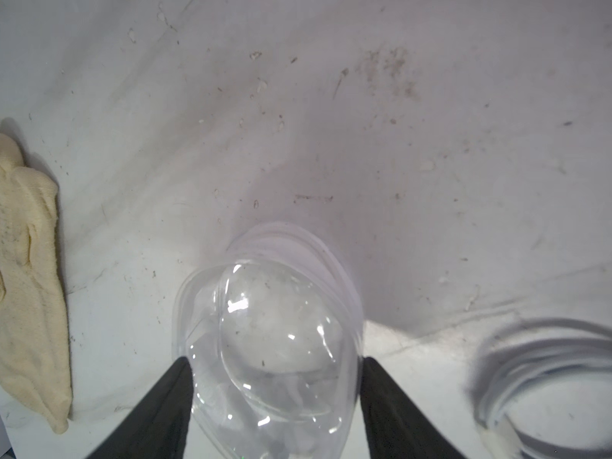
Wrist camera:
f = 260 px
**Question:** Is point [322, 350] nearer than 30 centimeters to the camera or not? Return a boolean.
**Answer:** True

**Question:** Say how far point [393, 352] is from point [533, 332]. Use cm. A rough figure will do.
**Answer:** 5 centimeters

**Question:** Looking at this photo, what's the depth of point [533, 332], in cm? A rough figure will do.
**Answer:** 10 centimeters

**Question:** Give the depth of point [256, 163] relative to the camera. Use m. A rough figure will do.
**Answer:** 0.11 meters

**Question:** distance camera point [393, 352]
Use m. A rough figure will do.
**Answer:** 0.12 meters

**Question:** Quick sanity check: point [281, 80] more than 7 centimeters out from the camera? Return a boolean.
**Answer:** True

